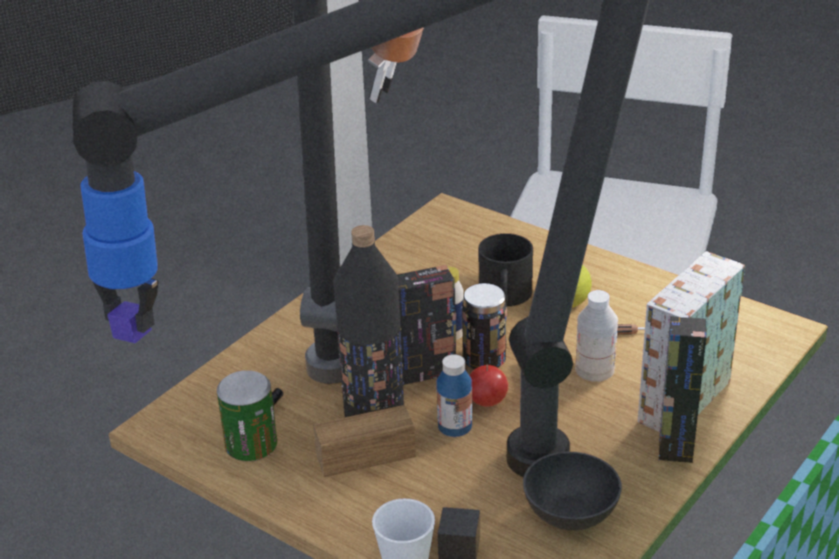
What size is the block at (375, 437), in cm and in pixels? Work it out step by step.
Actual size ≈ 13.7 cm
Endpoints: (316, 451), (413, 429)
Size in pixels = √((413 − 316)² + (451 − 429)²) = 99 px
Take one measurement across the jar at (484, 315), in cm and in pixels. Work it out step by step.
Actual size ≈ 12.3 cm
Endpoints: (484, 284), (484, 365)
Size in pixels = 365 − 284 = 81 px
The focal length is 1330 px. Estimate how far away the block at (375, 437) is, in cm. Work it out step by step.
Depth = focal length × actual size / size in pixels = 1330 × 13.7 / 99 = 184.1 cm
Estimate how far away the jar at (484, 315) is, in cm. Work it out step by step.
Depth = focal length × actual size / size in pixels = 1330 × 12.3 / 81 = 202.0 cm
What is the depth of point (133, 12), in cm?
458.0
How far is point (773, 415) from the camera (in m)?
3.116
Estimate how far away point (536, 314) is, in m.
1.690
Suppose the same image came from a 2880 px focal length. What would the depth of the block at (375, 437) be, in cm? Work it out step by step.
Depth = focal length × actual size / size in pixels = 2880 × 13.7 / 99 = 398.5 cm
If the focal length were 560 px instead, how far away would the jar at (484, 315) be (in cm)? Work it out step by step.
Depth = focal length × actual size / size in pixels = 560 × 12.3 / 81 = 85.0 cm
